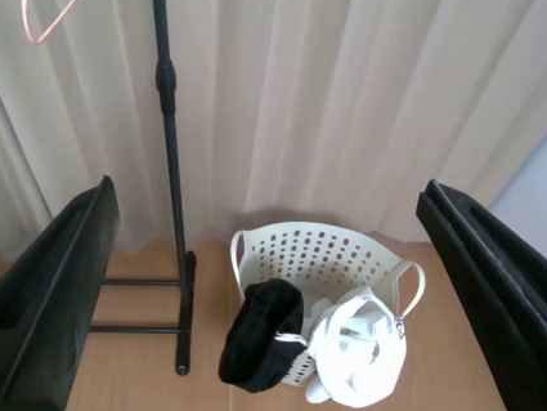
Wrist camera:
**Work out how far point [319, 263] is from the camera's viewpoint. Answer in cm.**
129.2 cm

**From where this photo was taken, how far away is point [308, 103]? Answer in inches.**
42.2 in

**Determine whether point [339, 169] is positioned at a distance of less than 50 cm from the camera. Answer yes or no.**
No

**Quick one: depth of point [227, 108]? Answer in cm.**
109.0 cm

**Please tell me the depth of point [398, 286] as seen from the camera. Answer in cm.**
114.9 cm

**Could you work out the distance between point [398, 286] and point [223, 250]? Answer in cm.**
61.5 cm

